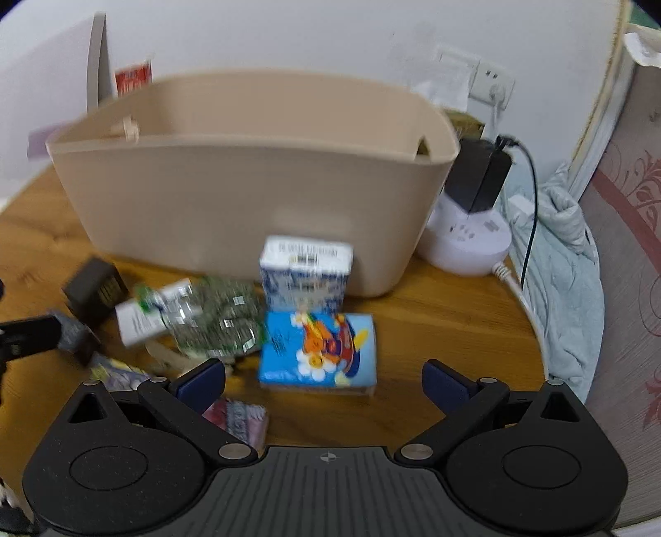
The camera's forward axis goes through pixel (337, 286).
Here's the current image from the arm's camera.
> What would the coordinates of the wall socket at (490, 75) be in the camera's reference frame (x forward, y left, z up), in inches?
17.7, -12.9, 17.3
